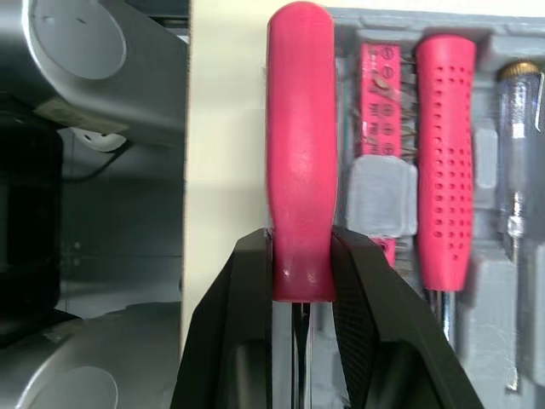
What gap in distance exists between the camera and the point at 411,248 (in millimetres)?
135

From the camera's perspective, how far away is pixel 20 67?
0.19m

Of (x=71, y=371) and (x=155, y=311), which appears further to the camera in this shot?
(x=155, y=311)

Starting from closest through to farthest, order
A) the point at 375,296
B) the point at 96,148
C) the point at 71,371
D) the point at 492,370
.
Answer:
the point at 375,296, the point at 492,370, the point at 71,371, the point at 96,148

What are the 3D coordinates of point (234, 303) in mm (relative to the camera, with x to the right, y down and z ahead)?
(-7, 18, 63)

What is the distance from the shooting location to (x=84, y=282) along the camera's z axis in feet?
2.64

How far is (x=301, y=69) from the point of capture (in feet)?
0.30

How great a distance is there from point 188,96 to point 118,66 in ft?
0.35

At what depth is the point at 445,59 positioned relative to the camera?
128 mm

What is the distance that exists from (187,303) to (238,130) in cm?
7.9

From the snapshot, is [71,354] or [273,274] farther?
[71,354]

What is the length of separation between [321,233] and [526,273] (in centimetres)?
10.0

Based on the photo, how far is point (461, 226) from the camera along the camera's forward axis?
0.13m

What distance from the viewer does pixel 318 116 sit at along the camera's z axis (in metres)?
0.09

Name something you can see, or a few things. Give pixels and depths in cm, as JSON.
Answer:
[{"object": "hammer", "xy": [443, 171], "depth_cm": 12.7}, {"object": "screwdriver", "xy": [300, 153], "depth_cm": 8.8}]

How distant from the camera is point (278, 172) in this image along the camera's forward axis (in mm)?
89

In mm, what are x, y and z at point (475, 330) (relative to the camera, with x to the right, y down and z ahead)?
(77, 47, 126)

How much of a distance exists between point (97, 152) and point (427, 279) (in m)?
0.83
